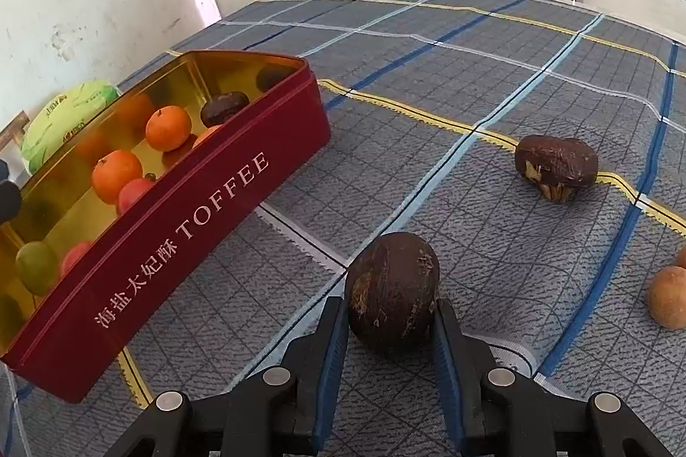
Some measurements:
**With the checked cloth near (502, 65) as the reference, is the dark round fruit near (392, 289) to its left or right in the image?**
left

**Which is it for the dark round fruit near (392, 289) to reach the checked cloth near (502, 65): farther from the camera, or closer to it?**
farther

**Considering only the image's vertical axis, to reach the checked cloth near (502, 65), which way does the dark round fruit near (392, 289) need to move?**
up

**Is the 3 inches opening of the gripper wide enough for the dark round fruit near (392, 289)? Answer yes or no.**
yes

